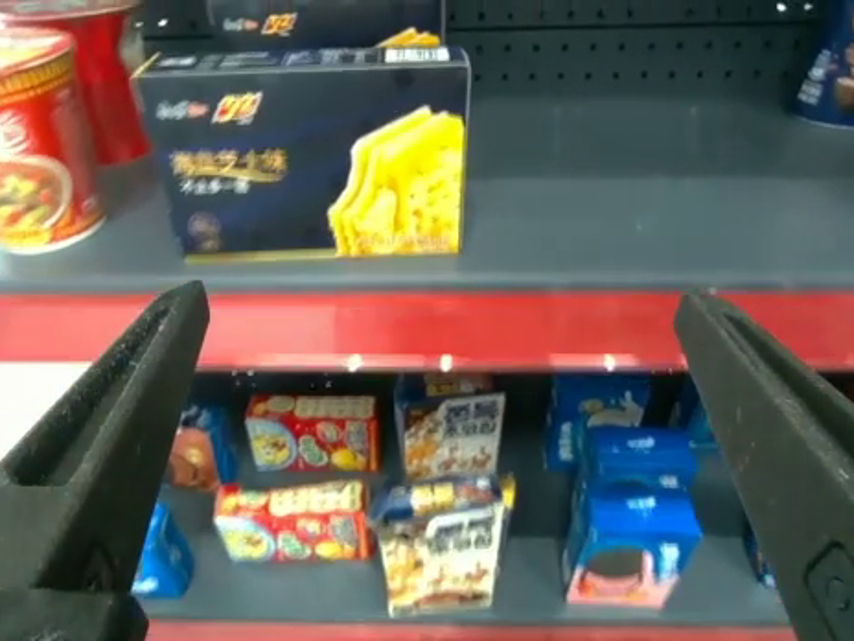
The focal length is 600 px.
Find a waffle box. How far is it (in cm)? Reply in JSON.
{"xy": [310, 139], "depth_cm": 29.8}
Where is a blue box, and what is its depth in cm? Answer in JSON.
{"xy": [634, 540], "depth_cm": 52.3}
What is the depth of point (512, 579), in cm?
61.7
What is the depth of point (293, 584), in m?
0.62
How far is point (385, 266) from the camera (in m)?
0.34
